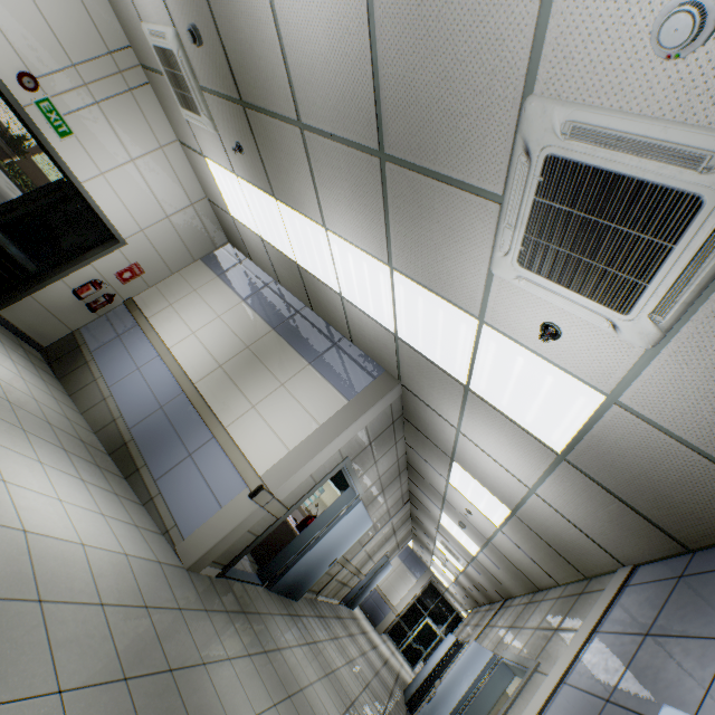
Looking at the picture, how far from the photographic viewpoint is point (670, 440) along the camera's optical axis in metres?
2.13

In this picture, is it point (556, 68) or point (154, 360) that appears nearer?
point (556, 68)

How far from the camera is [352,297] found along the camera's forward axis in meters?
4.39

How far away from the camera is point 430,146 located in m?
2.16

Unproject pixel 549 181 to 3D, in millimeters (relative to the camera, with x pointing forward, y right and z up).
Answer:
(1701, 912, 837)

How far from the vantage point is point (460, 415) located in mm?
4113

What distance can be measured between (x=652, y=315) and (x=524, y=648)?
4634mm

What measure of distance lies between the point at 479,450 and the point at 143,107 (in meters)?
6.87

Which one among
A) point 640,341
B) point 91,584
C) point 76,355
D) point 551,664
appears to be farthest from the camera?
point 76,355

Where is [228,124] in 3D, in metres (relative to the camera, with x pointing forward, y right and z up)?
(4.09, -1.48, 2.67)

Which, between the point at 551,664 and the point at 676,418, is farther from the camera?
the point at 551,664

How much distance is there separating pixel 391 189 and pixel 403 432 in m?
4.42

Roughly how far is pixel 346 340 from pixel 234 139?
9.64 feet

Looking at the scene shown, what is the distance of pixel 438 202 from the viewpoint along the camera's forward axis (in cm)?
239

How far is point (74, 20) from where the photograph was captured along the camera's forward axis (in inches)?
177

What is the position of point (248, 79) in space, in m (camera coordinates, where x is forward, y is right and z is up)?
(3.22, -0.98, 2.50)

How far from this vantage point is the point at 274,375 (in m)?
5.28

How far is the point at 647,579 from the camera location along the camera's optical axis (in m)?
2.90

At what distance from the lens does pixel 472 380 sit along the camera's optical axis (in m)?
3.44

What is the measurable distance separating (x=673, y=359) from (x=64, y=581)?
380cm

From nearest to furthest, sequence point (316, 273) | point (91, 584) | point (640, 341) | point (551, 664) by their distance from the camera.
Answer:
1. point (640, 341)
2. point (91, 584)
3. point (551, 664)
4. point (316, 273)

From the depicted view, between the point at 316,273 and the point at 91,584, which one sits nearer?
the point at 91,584

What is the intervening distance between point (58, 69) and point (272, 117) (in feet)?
12.0
